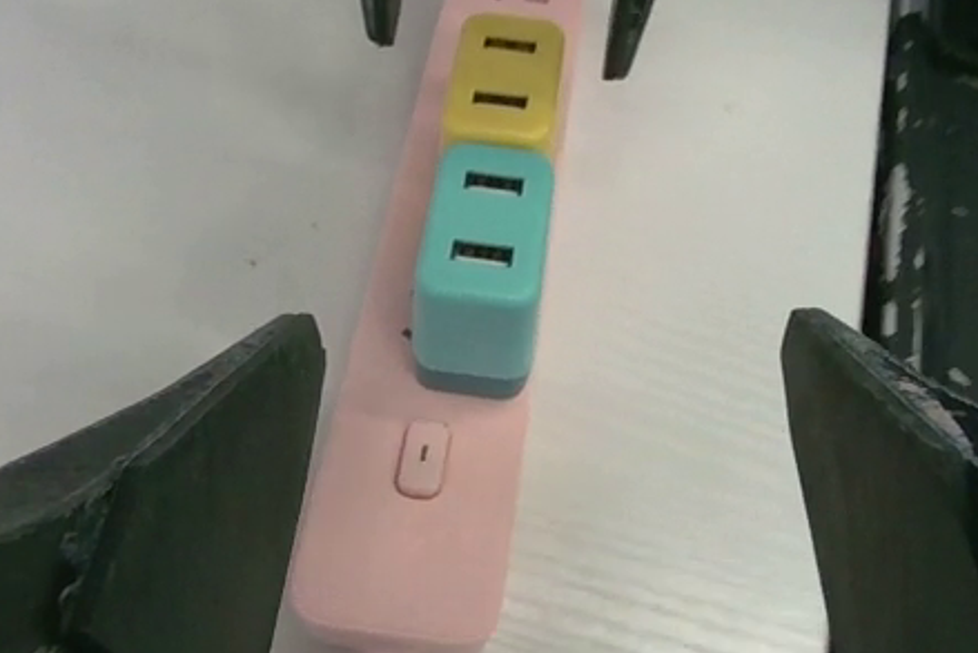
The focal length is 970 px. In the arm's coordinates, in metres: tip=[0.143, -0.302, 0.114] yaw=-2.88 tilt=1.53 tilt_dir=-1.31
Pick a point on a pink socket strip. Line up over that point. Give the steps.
Pink socket strip: at (402, 551)
Where the gripper would land: (521, 552)
Offset right in the image ≈ -0.027 m
Offset up in the image ≈ -0.010 m
Image right, in the arm's axes = (cos(yaw), sin(yaw)) = (cos(-2.88), sin(-2.88)) = (-0.966, -0.259)
Image up, in the arm's axes = (-sin(yaw), cos(yaw)) = (0.259, -0.966)
Move = offset right · image right + offset up · image up = -0.027 · (-0.966, -0.259) + (-0.010) · (0.259, -0.966) = (0.023, 0.017) m
New position = tip + move = (0.143, -0.302) + (0.023, 0.017) = (0.166, -0.285) m
Length of the move = √(0.023² + 0.017²) = 0.029 m
Lined up before the move (within 0.02 m)? 0.029 ≥ 0.02, so no
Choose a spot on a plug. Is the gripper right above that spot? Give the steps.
Plug: at (489, 219)
Where the gripper would land: (521, 552)
Offset right in the image ≈ -0.011 m
Offset up in the image ≈ 0.043 m
Image right, in the arm's axes = (cos(yaw), sin(yaw)) = (cos(-2.88), sin(-2.88)) = (-0.966, -0.259)
Image up, in the arm's axes = (-sin(yaw), cos(yaw)) = (0.259, -0.966)
Move = offset right · image right + offset up · image up = -0.011 · (-0.966, -0.259) + 0.043 · (0.259, -0.966) = (0.022, -0.039) m
New position = tip + move = (0.143, -0.302) + (0.022, -0.039) = (0.165, -0.341) m
Length of the move = √(0.022² + (-0.039)²) = 0.045 m
Lined up (within 0.02 m)? 0.045 ≥ 0.02, so no
